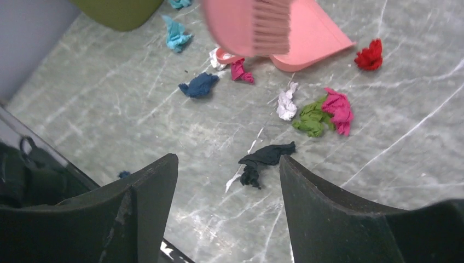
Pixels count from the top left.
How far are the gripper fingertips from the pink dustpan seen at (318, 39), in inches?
12.6 in in a straight line.

